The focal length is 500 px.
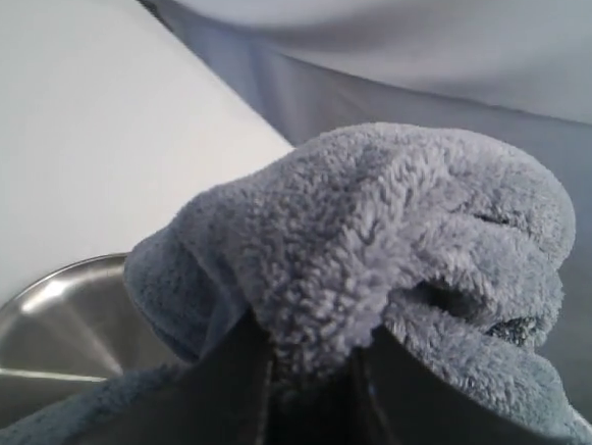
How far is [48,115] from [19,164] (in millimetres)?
91

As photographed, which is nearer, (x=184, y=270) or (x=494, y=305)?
(x=494, y=305)

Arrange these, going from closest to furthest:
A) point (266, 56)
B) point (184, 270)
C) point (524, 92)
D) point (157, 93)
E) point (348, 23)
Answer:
point (184, 270), point (157, 93), point (524, 92), point (348, 23), point (266, 56)

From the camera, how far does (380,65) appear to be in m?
1.057

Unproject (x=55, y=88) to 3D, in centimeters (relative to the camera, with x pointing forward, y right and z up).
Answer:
(67.1, -31.8, 17.8)

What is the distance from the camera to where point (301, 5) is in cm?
113.1

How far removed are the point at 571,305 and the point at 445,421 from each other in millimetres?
1036

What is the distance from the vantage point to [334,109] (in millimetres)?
1197

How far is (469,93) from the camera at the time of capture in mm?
944

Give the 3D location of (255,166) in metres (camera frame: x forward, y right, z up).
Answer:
(0.673, -0.055, 0.075)

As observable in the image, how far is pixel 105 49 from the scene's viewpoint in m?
0.753

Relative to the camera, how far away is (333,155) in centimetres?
11.1

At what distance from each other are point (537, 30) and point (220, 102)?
53.1 centimetres

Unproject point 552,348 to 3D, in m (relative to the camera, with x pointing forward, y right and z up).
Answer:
(1.013, 0.513, -0.251)

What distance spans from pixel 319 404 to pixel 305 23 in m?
1.163

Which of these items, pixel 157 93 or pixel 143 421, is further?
pixel 157 93

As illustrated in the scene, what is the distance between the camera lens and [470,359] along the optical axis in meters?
0.103

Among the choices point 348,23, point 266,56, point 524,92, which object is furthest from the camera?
point 266,56

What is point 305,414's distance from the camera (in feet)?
0.295

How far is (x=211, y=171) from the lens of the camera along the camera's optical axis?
2.117ft

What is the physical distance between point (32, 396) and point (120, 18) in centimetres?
62.2

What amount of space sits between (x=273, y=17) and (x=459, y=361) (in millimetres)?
1209

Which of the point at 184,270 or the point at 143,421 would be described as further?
the point at 184,270
